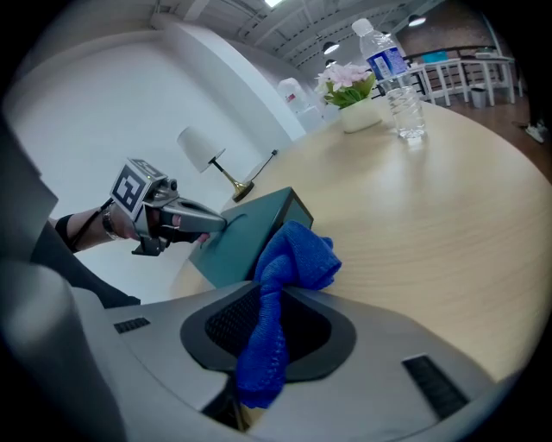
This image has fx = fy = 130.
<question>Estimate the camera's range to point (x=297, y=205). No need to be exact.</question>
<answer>17 cm</answer>
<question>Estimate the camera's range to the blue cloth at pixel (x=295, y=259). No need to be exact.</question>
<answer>11 cm</answer>
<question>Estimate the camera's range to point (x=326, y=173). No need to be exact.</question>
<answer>27 cm</answer>
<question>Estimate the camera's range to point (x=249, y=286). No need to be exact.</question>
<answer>10 cm</answer>
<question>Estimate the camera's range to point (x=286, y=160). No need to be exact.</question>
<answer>54 cm</answer>
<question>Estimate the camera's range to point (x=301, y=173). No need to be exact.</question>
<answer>35 cm</answer>
